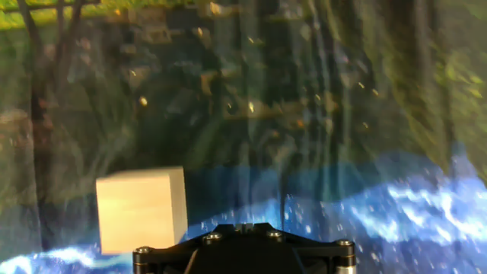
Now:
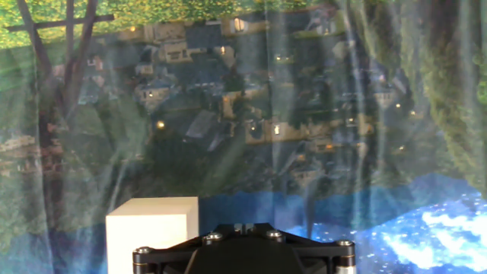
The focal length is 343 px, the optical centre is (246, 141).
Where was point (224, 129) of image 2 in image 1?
[202, 105]
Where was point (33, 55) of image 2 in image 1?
[27, 36]
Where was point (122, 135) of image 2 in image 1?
[108, 111]
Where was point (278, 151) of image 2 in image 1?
[254, 128]
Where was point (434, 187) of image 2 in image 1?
[398, 163]
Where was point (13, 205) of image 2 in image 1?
[5, 177]
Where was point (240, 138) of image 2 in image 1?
[218, 114]
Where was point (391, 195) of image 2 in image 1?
[357, 169]
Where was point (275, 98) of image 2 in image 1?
[249, 78]
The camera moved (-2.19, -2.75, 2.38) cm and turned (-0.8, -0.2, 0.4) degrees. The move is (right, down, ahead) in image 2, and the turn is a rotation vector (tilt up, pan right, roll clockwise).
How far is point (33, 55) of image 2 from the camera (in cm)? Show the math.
Same point in image 1: (27, 36)
Lens distortion: small
Corrected for the turn = (27, 36) rotated by (0.8, 0.2, -0.4) degrees = (27, 33)
Parallax in y = 33 - 55 = -22 px
Pixels from centre = 33 - 141 = -108 px
Depth = (focal length * move down - pixels from centre * move ahead) / parallax = (343 * (-2.75) - (-108) * 2.38) / (-22) = (-943.25 - (-257.04)) / (-22) = -686.21 / (-22) = 31.2 cm
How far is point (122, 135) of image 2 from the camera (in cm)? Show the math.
Same point in image 1: (108, 111)
Lens distortion: small
Corrected for the turn = (108, 111) rotated by (0.8, 0.2, -0.4) degrees = (109, 107)
Parallax in y = 107 - 135 = -28 px
Pixels from centre = 107 - 141 = -34 px
Depth = (focal length * move down - pixels from centre * move ahead) / parallax = (343 * (-2.75) - (-34) * 2.38) / (-28) = (-943.25 - (-80.92)) / (-28) = -862.33 / (-28) = 30.8 cm
